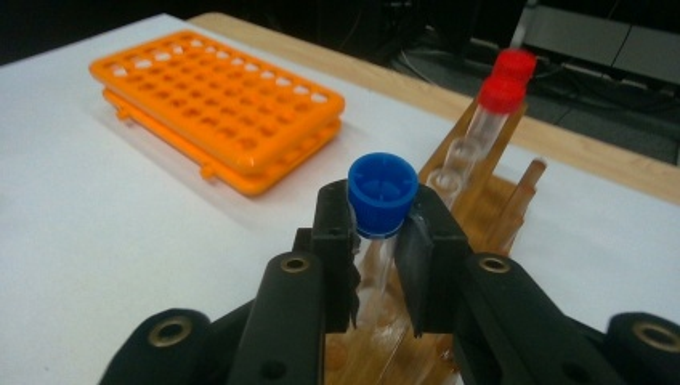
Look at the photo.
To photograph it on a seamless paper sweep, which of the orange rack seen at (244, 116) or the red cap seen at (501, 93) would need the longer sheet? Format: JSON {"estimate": "the orange rack"}
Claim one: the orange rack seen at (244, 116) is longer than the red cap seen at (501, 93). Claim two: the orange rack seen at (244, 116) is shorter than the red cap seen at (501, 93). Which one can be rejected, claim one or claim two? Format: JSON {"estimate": "claim two"}
